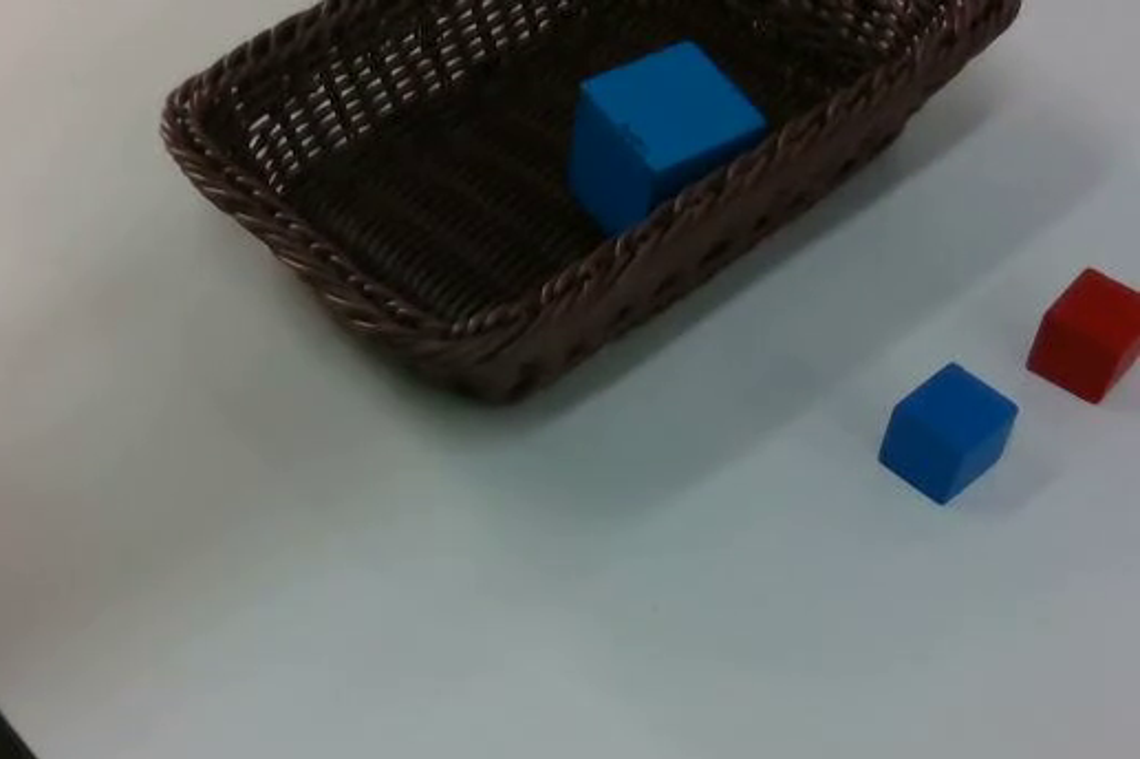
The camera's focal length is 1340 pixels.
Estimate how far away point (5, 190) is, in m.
0.602
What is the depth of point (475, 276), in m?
0.538
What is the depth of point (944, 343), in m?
0.512
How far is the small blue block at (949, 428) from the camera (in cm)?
44.3
